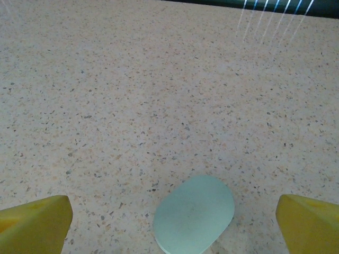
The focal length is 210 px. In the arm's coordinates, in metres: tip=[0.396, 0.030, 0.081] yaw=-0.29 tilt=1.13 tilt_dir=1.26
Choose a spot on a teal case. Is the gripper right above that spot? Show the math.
Teal case: at (195, 214)
Going straight down, the gripper lands at: (169, 229)
Offset right in the image ≈ 0.016 m
Offset up in the image ≈ 0.009 m
Image right, in the arm's axes = (cos(yaw), sin(yaw)) = (cos(-0.29), sin(-0.29)) = (0.958, -0.286)
Image up, in the arm's axes = (-sin(yaw), cos(yaw)) = (0.286, 0.958)
Move = offset right × image right + offset up × image up = 0.016 × (0.958, -0.286) + 0.009 × (0.286, 0.958) = (0.018, 0.004) m
Target = tip + move = (0.396, 0.030) + (0.018, 0.004) = (0.414, 0.034) m
Distance to move = √(0.018² + 0.004²) = 0.018 m
Lined up (within 0.02 m)? 0.018 < 0.02, so yes
